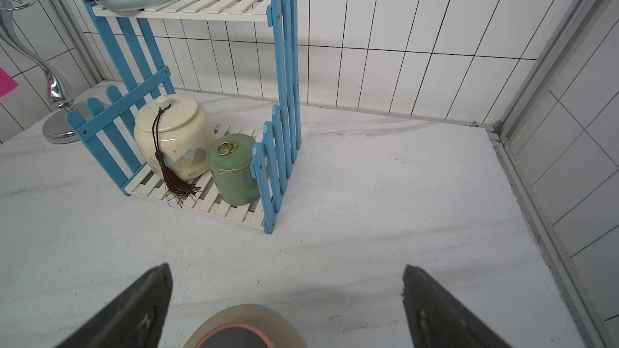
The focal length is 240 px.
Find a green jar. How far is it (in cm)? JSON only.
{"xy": [229, 153], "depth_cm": 35.9}
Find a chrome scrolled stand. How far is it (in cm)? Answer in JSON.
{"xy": [56, 132], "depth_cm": 57.5}
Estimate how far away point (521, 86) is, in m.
0.49
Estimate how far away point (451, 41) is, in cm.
47.8
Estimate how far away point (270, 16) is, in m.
0.28
